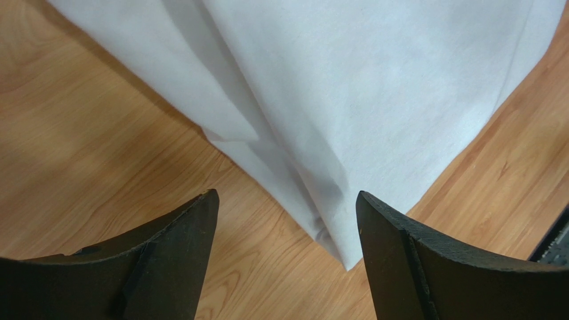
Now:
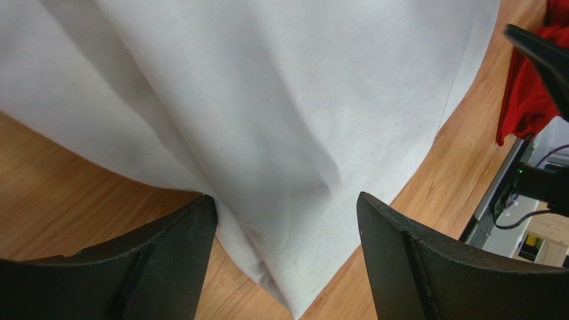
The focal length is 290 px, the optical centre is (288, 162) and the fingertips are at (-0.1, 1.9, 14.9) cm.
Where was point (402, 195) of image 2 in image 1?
[469, 171]
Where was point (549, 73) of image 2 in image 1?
out of view
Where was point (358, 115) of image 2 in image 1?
[407, 73]
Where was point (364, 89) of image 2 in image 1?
[413, 47]
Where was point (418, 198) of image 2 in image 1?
[488, 178]
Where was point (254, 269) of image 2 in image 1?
[311, 224]
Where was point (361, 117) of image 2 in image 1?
[410, 75]
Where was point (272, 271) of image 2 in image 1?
[328, 226]
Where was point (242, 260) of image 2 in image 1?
[300, 214]
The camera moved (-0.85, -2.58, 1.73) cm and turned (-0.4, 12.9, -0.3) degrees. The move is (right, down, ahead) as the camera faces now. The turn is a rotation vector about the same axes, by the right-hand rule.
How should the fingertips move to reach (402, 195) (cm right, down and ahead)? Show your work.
Same point in image 1: (469, 171)
Lens distortion: small
Corrected for the turn = (469, 171) rotated by (0.4, -12.9, 0.3) degrees = (388, 169)
Parallax in y = 169 - 195 = -26 px
Pixels from centre = 169 - 162 = 7 px
Depth = (focal length * move down - pixels from centre * move ahead) / parallax = (290 * (-2.58) - 7 * 1.73) / (-26) = (-748.2 - 12.11) / (-26) = -760.31 / (-26) = 29.2 cm
Right of the camera = (x - centre x) * depth / focal length = (402 - 288) * 29.2 / 290 = 11.5 cm
Down from the camera = (y - centre y) * depth / focal length = (195 - 162) * 29.2 / 290 = 3.3 cm
Offset = (right, down, depth) - fingertips = (11.5, 3.3, 29.2) - (-0.1, 1.9, 14.9) = (11.6, 1.4, 14.3) cm
Between the fingers? no
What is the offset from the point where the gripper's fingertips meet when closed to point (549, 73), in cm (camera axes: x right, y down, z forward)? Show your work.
Same point in image 1: out of view, so can't triangulate
Depth by eye ~ 18.7 cm
Right of the camera ~ 17.1 cm
Down from the camera ~ -5.9 cm
Offset = (right, down, depth) - fingertips = (17.1, -5.9, 18.7) - (-0.1, 1.9, 14.9) = (17.2, -7.8, 3.8) cm
Between the fingers? no
